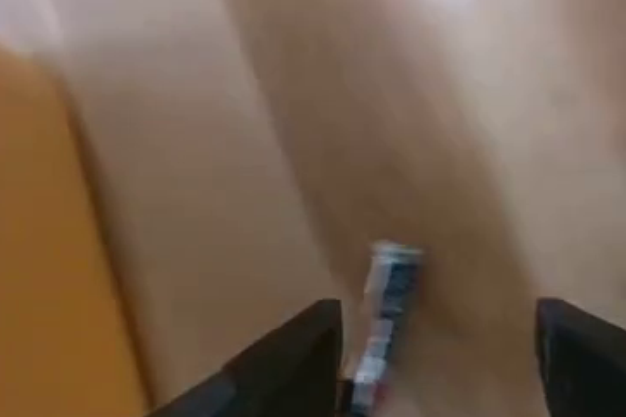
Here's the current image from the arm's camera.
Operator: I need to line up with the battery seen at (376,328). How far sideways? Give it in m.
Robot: left by 0.015
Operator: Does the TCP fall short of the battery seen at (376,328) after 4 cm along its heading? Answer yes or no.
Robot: No
